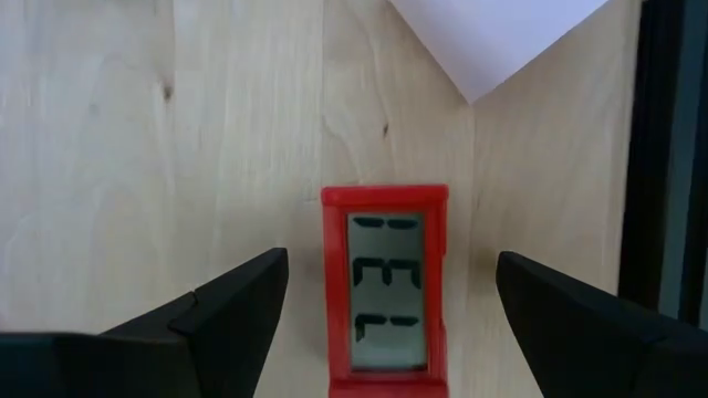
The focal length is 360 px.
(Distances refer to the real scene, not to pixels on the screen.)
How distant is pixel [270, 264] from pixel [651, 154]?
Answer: 11.9 centimetres.
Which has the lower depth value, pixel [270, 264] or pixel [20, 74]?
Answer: Pixel [270, 264].
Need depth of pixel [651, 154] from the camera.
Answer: 11.0 centimetres.
